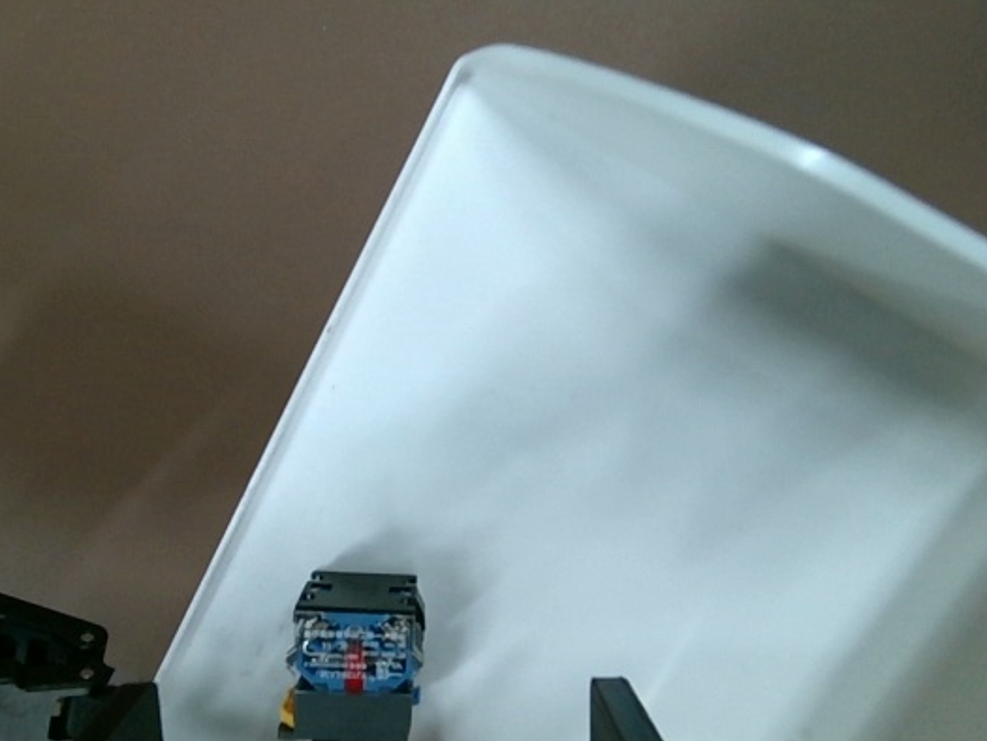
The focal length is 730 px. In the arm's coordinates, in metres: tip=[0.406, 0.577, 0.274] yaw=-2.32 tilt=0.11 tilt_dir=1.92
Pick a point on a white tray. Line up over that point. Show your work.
White tray: at (658, 384)
Going straight down, the gripper lands at: (391, 607)
Error right in the picture ~ 0.079 m
Error up in the picture ~ 0.058 m
Picture right, in the arm's axes = (cos(yaw), sin(yaw)) = (cos(-2.32), sin(-2.32)) = (-0.681, -0.732)
Picture up, in the arm's axes = (-sin(yaw), cos(yaw)) = (0.732, -0.681)
Move = error right * picture right + error up * picture up = 0.079 * (-0.681, -0.732) + 0.058 * (0.732, -0.681) = (-0.011, -0.097) m
Goal = tip + move = (0.406, 0.577) + (-0.011, -0.097) = (0.395, 0.480) m
Distance to move = sqrt((-0.011)**2 + (-0.097)**2) = 0.098 m
Lined up to begin with (within 0.02 m)? 0.098 >= 0.02, so no
